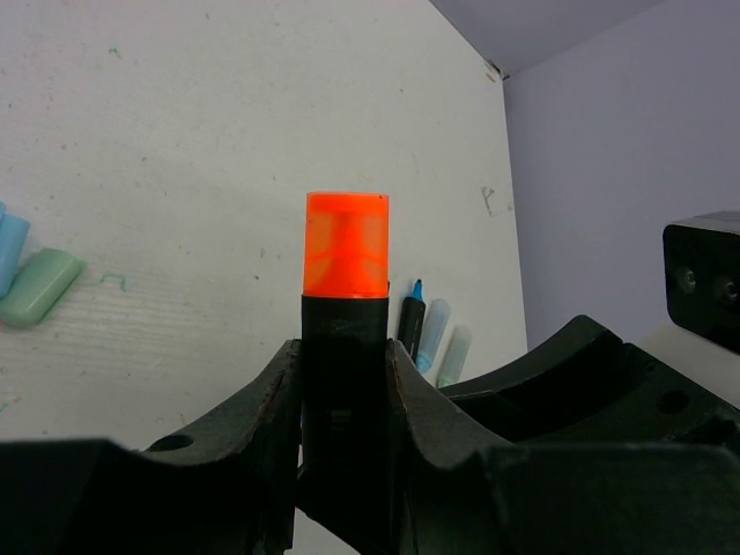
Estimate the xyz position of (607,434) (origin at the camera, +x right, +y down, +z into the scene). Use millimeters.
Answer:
(65, 43, 126)

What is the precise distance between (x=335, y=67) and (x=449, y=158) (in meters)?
0.20

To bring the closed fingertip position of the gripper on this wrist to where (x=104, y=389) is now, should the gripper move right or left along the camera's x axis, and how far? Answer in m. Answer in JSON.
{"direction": "left", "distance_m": 0.142}

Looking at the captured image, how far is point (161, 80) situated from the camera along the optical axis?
0.30 m

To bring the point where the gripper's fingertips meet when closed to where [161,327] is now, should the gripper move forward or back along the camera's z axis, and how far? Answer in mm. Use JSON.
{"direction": "forward", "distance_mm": 126}

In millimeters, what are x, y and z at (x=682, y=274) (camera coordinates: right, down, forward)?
(109, -2, 159)

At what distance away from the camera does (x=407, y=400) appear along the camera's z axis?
3.81 inches

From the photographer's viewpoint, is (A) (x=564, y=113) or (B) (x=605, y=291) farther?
(A) (x=564, y=113)

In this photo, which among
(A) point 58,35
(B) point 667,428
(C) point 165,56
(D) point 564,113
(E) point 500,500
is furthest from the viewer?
(D) point 564,113

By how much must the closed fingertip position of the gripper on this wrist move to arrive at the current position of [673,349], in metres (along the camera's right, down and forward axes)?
(0.115, 0.000, 0.012)

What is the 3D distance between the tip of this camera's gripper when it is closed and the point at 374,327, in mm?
16

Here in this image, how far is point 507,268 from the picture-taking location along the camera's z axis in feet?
2.13

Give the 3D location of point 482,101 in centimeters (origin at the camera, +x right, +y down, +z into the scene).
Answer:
(16.2, -27.7, 69.0)

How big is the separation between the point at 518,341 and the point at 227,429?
0.60m

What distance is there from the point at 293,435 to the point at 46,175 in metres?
0.23

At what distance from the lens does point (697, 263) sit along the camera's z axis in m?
0.15

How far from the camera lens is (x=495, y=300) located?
606 millimetres

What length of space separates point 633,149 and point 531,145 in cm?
16.2

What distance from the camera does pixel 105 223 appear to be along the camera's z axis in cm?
26.0

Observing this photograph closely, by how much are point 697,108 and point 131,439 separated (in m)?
0.75

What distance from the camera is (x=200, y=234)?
0.30 meters

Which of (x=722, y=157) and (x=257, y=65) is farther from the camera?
(x=722, y=157)

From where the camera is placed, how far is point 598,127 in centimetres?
69.4

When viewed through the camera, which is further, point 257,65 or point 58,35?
point 257,65

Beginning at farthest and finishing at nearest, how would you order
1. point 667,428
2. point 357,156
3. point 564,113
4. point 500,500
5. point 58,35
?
point 564,113
point 357,156
point 58,35
point 667,428
point 500,500

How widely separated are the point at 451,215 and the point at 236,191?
300mm

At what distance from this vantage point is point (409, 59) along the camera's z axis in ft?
1.80
